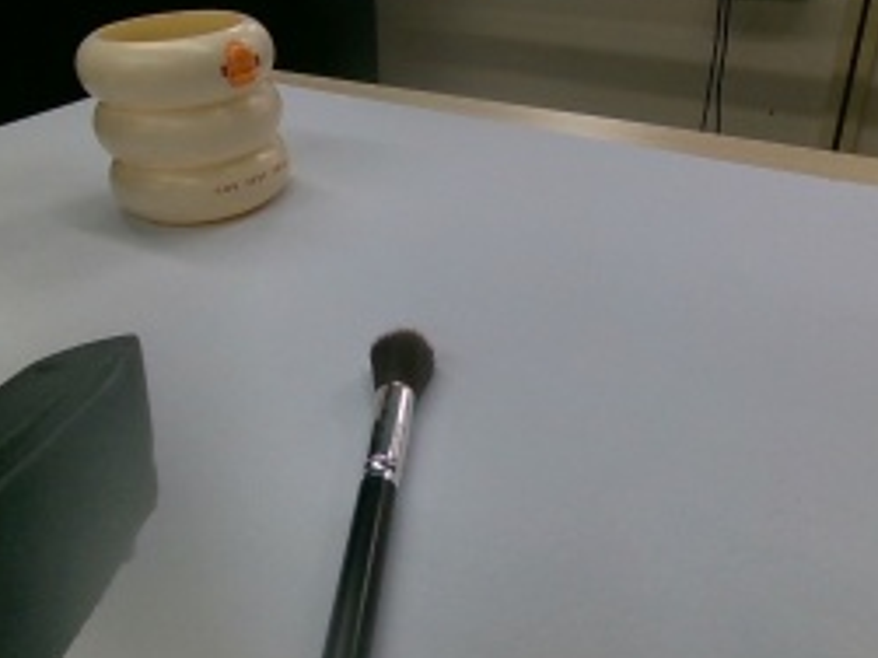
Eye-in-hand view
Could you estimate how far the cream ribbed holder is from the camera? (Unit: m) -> 0.373 m
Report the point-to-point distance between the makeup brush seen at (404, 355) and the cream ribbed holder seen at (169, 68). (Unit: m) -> 0.204 m
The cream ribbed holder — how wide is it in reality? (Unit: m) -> 0.098 m
